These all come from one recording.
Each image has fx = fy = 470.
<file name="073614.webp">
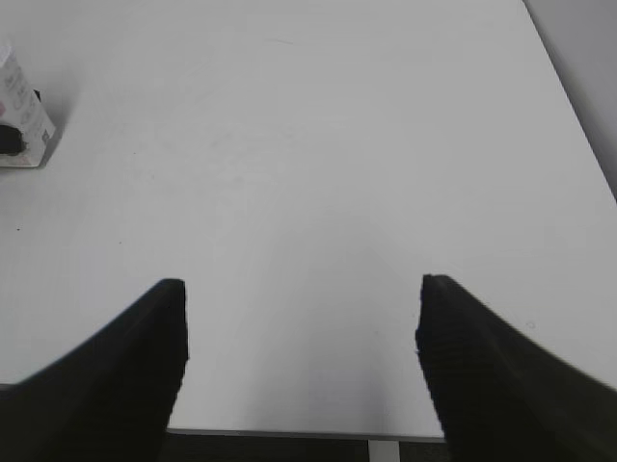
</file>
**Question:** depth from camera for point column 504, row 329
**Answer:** Around 9.2 centimeters.

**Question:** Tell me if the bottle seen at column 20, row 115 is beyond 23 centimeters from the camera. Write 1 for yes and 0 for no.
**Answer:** 1

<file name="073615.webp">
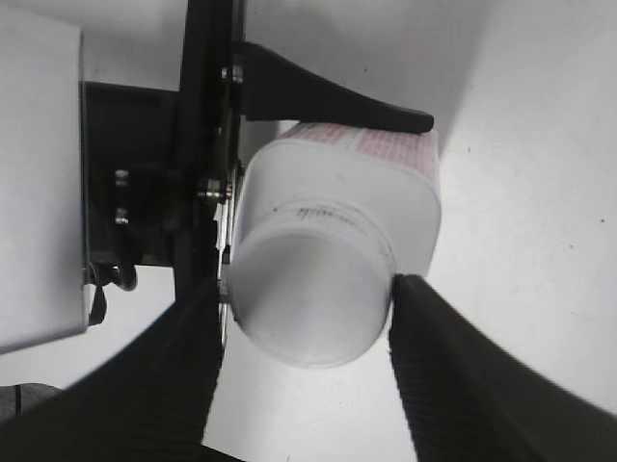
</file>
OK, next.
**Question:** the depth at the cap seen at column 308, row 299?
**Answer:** That's 10.9 centimeters.

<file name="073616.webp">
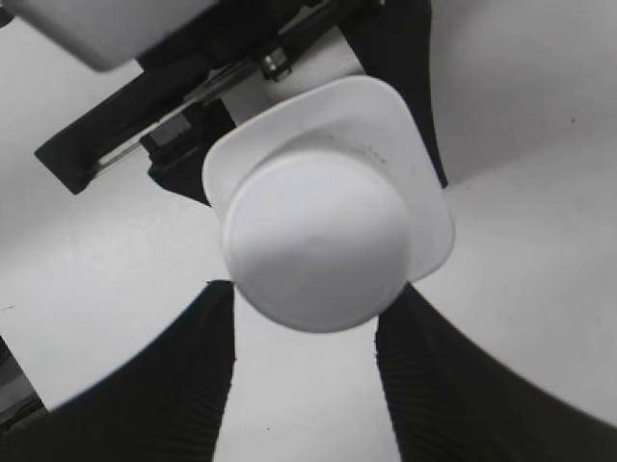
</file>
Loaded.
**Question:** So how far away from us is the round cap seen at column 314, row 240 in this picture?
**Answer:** Its depth is about 9.6 centimeters.

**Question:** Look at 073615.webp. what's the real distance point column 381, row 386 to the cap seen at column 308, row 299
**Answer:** Straight line: 17.7 centimeters.

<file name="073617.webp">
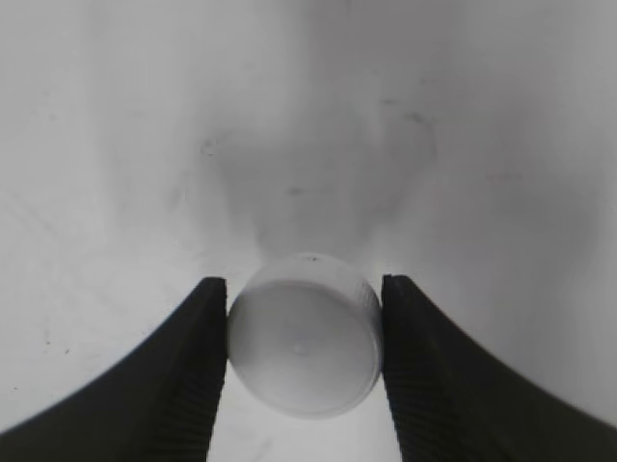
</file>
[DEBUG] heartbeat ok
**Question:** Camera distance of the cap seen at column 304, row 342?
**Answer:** The camera is 11.3 centimeters from the cap seen at column 304, row 342.

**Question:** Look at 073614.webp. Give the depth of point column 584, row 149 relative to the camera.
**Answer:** It's about 48.6 centimeters away.

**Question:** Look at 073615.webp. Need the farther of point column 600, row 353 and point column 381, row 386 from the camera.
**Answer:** I'd go with point column 381, row 386.

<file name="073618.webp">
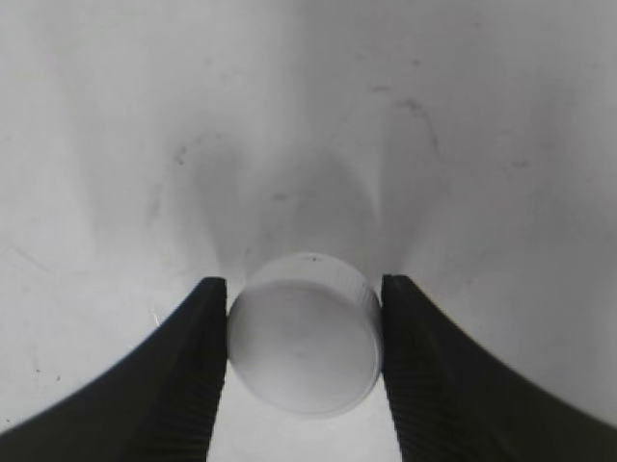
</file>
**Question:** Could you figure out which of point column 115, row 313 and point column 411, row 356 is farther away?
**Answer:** Point column 115, row 313 is further away.

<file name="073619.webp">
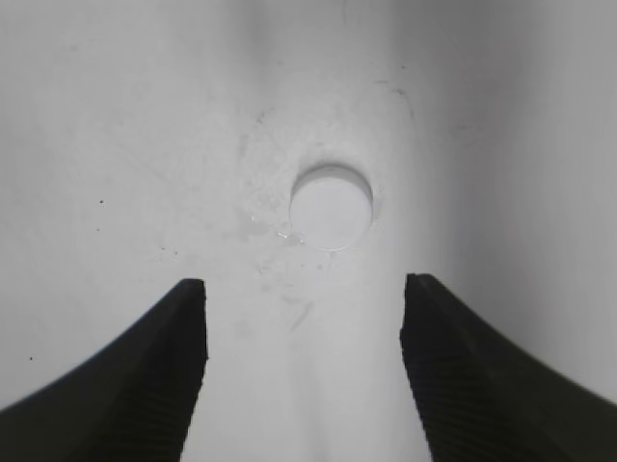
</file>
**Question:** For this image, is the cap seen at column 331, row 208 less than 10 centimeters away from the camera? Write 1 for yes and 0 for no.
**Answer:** 0

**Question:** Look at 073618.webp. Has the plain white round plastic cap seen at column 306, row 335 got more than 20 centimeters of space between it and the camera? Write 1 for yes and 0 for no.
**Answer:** 0

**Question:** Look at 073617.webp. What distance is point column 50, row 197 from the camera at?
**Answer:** Somewhere near 14.5 centimeters.

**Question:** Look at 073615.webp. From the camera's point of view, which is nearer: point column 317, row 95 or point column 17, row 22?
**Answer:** Point column 17, row 22 is closest.

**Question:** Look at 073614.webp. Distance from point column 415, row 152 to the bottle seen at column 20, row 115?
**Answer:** Approximately 35.3 centimeters.

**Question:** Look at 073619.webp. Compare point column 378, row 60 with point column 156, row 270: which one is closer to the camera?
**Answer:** It's point column 378, row 60.

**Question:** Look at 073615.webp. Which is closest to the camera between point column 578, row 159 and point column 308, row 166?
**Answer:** That's point column 308, row 166.

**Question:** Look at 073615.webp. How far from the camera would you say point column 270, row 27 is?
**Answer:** It's roughly 21.0 centimeters from the lens.

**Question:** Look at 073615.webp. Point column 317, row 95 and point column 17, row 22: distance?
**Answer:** Roughly 8.9 centimeters.

